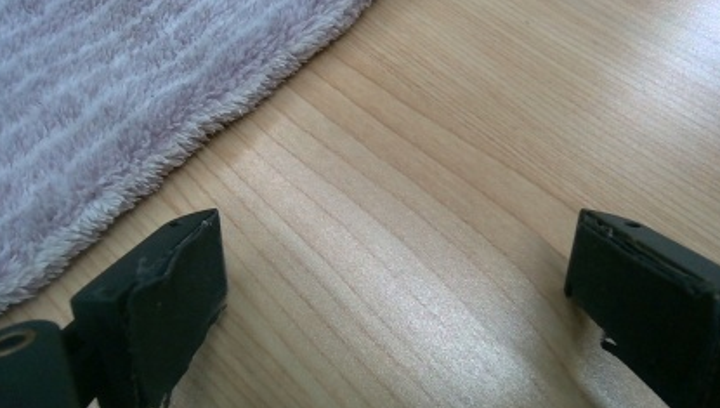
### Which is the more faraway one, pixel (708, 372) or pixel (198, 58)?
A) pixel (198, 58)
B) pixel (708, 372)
A)

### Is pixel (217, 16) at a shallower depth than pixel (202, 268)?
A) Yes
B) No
B)

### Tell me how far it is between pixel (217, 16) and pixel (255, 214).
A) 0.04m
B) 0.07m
B)

